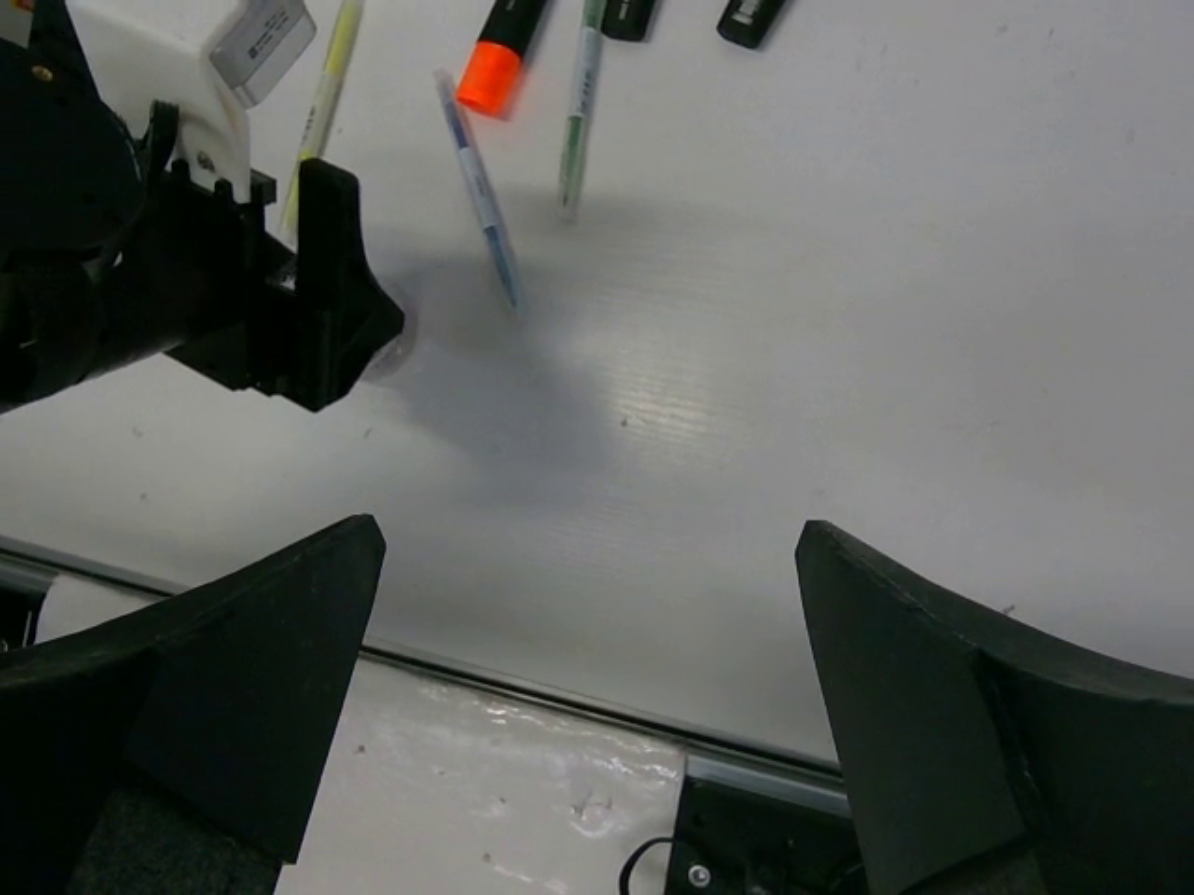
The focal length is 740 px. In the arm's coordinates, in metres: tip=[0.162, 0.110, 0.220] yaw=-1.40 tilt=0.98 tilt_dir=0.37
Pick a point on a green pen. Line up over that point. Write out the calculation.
Green pen: pixel (579, 84)
Spot straight below the gripper: (730, 517)
Offset right in the image ~ -0.073 m
Offset up in the image ~ 0.222 m
Image right, in the arm's axes = (cos(yaw), sin(yaw)) = (cos(-1.40), sin(-1.40)) = (0.170, -0.985)
Image up, in the arm's axes = (-sin(yaw), cos(yaw)) = (0.985, 0.170)
Move = offset right * image right + offset up * image up = -0.073 * (0.170, -0.985) + 0.222 * (0.985, 0.170) = (0.206, 0.110) m
New position = tip + move = (0.162, 0.110) + (0.206, 0.110) = (0.368, 0.220) m
Length of the move = sqrt(0.206**2 + 0.110**2) = 0.234 m
Lined up before the move (within 0.02 m)? 0.234 >= 0.02, so no
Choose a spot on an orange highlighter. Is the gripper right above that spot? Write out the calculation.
Orange highlighter: pixel (495, 66)
Spot straight below the gripper: (730, 517)
Offset right in the image ~ -0.118 m
Offset up in the image ~ 0.235 m
Image right, in the arm's axes = (cos(yaw), sin(yaw)) = (cos(-1.40), sin(-1.40)) = (0.170, -0.985)
Image up, in the arm's axes = (-sin(yaw), cos(yaw)) = (0.985, 0.170)
Move = offset right * image right + offset up * image up = -0.118 * (0.170, -0.985) + 0.235 * (0.985, 0.170) = (0.211, 0.156) m
New position = tip + move = (0.162, 0.110) + (0.211, 0.156) = (0.373, 0.266) m
Length of the move = sqrt(0.211**2 + 0.156**2) = 0.262 m
Lined up (within 0.02 m)? 0.262 >= 0.02, so no
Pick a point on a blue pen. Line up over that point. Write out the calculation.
Blue pen: pixel (478, 185)
Spot straight below the gripper: (730, 517)
Offset right in the image ~ -0.130 m
Offset up in the image ~ 0.175 m
Image right, in the arm's axes = (cos(yaw), sin(yaw)) = (cos(-1.40), sin(-1.40)) = (0.170, -0.985)
Image up, in the arm's axes = (-sin(yaw), cos(yaw)) = (0.985, 0.170)
Move = offset right * image right + offset up * image up = -0.130 * (0.170, -0.985) + 0.175 * (0.985, 0.170) = (0.150, 0.158) m
New position = tip + move = (0.162, 0.110) + (0.150, 0.158) = (0.312, 0.268) m
Length of the move = sqrt(0.150**2 + 0.158**2) = 0.218 m
Lined up before the move (within 0.02 m)? 0.218 >= 0.02, so no
